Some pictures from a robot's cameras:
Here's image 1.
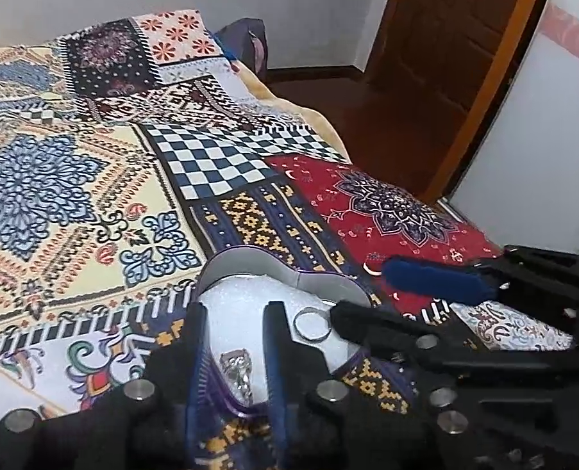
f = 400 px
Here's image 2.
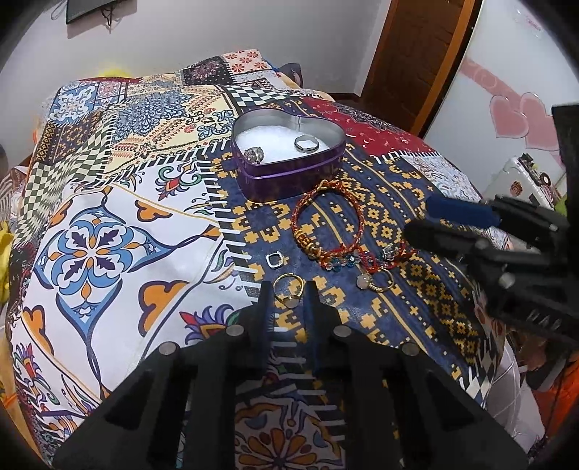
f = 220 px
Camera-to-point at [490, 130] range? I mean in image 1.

The estimated depth of the point at [490, 130] from the camera is 43.0 inches.

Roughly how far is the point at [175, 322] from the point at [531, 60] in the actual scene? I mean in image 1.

Going straight from the point at [175, 322] to the point at [531, 60] covers 46.1 inches.

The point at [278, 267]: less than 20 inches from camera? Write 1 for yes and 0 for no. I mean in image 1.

1

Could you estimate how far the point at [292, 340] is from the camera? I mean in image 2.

The estimated depth of the point at [292, 340] from the camera is 4.2 inches.

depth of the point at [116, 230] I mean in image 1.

From the look of it, the point at [116, 230] is 9.9 inches from the camera.

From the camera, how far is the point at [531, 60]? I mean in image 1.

Measured from the camera, the point at [531, 60] is 35.5 inches away.

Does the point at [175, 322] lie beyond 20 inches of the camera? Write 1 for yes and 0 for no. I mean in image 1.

0

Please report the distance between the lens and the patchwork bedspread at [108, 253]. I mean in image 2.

The range from the camera to the patchwork bedspread at [108, 253] is 4.1 inches.

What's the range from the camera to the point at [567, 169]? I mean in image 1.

Measured from the camera, the point at [567, 169] is 35.3 inches away.

